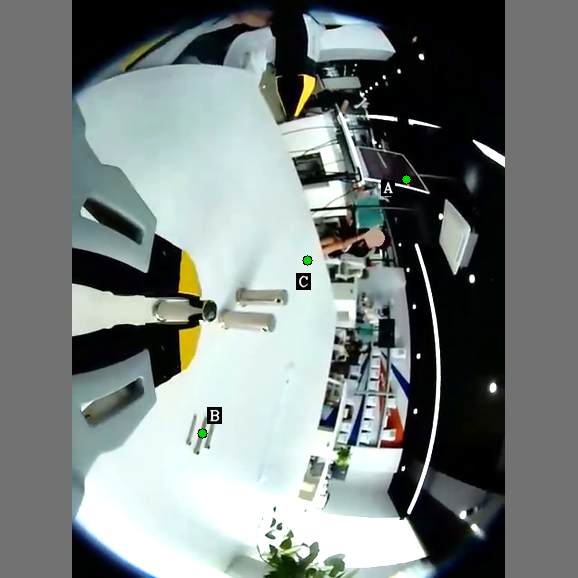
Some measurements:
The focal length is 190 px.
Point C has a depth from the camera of 52.4 cm.
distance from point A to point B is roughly 83.6 cm
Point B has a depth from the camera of 16.9 cm.
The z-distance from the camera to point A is 46.8 cm.
